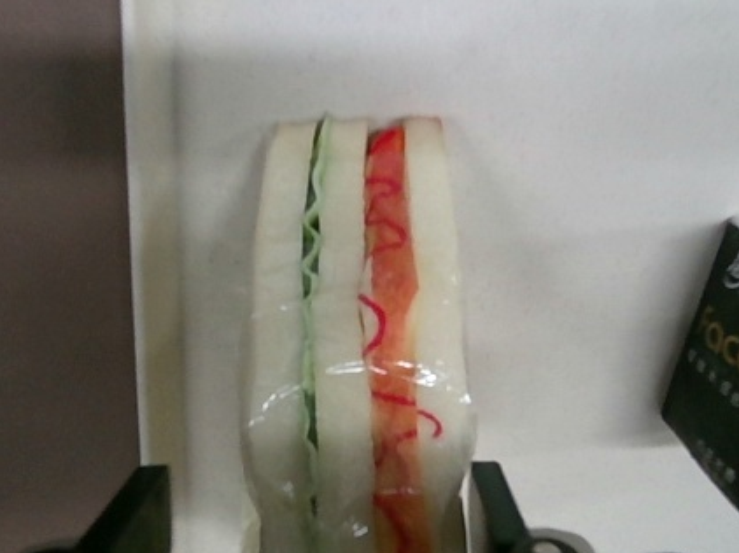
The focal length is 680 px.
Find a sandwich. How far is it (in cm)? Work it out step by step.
Location: (358, 410)
Edges: (244, 372), (464, 374)
Apparent size = sqrt((464 - 244)^2 + (374 - 372)^2) = 220 px
Real size ≈ 4.7 cm
Distance = focal length * real size / apparent size = 680 * 4.7 / 220 = 14.5 cm
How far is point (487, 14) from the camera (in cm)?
19.4
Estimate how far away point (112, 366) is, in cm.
21.2
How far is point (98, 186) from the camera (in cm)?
19.6
